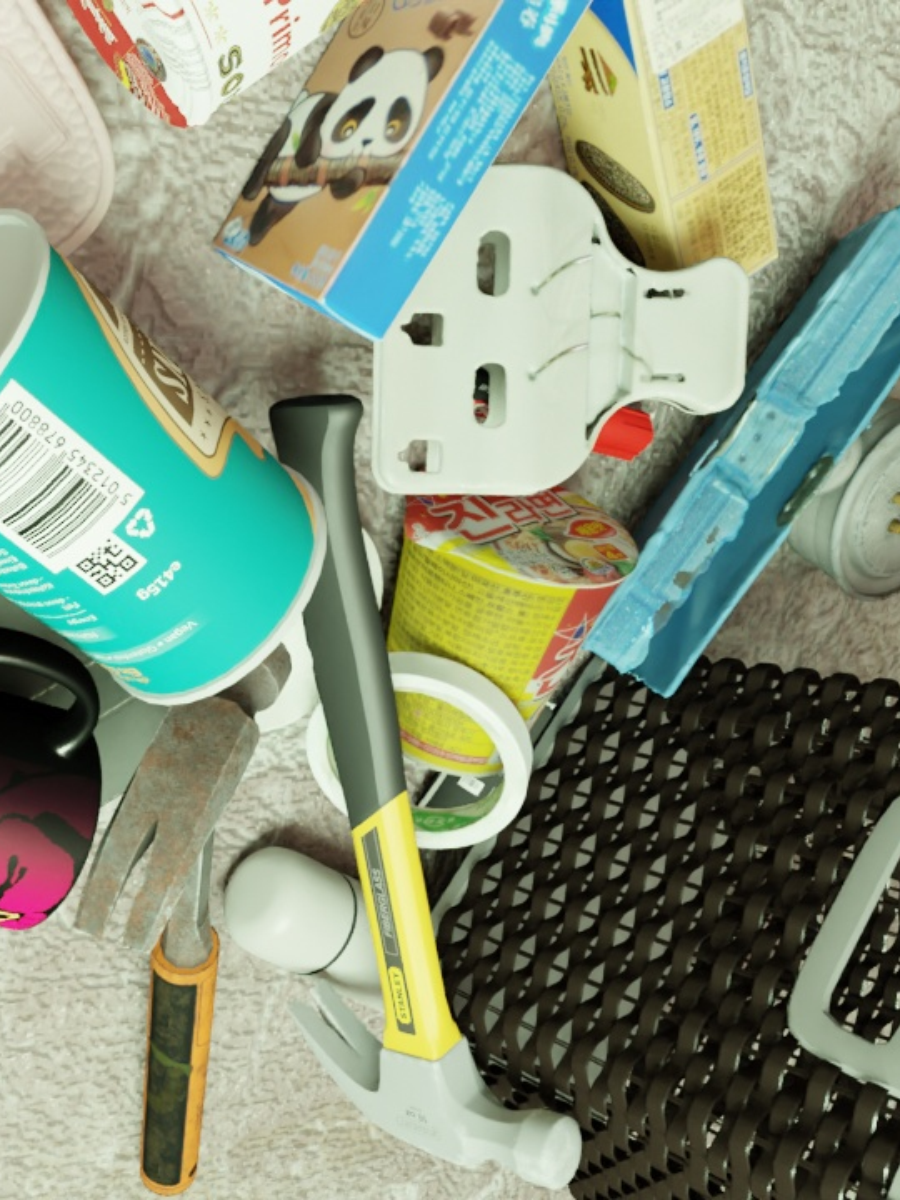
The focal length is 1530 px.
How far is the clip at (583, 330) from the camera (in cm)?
60.3
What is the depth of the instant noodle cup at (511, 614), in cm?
66.2
